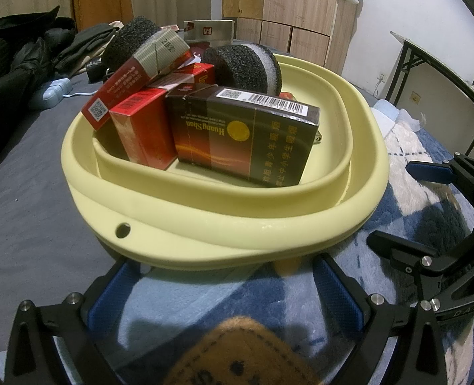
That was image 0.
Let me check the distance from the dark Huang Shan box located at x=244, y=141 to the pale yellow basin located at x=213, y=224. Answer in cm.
around 6cm
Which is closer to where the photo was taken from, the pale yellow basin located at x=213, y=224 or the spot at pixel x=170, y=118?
the pale yellow basin located at x=213, y=224
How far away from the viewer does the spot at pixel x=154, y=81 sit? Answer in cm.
around 12cm
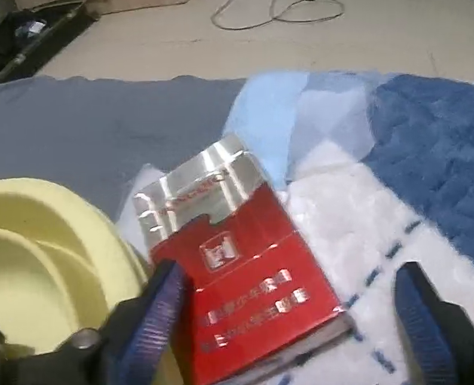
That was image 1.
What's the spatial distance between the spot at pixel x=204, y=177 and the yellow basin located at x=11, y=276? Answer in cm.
around 11cm
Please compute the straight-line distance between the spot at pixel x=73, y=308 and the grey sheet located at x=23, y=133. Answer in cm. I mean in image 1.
around 17cm
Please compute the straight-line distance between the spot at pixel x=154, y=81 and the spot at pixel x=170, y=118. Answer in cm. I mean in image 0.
around 3cm
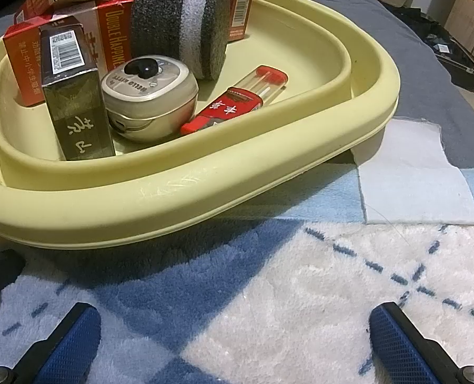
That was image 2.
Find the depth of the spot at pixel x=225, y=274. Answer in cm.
around 12cm
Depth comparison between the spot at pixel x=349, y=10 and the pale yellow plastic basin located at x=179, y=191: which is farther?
the spot at pixel x=349, y=10
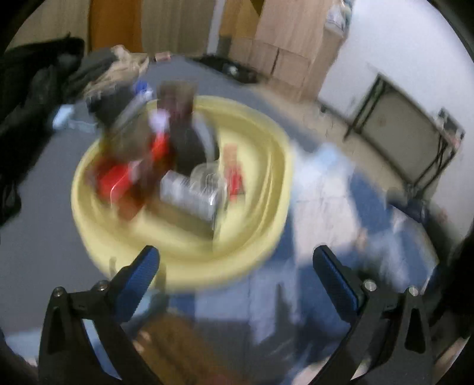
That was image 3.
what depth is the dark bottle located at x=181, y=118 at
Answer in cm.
around 18cm
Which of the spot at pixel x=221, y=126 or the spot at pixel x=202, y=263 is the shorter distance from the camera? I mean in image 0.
the spot at pixel x=202, y=263
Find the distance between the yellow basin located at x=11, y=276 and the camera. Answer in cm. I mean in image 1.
around 16cm
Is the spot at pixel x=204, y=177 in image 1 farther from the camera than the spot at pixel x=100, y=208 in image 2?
yes
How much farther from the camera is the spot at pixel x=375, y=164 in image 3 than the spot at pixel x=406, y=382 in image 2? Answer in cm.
120cm
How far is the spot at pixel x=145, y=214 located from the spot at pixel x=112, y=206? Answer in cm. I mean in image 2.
around 1cm
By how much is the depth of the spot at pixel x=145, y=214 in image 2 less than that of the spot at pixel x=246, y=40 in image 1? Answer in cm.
111cm
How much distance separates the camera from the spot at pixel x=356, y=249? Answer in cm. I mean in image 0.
around 12cm
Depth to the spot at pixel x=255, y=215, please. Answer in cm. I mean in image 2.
around 13cm
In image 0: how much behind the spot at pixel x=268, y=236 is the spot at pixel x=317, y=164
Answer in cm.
around 8cm
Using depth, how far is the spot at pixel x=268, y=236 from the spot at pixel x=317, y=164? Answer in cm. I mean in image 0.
around 11cm
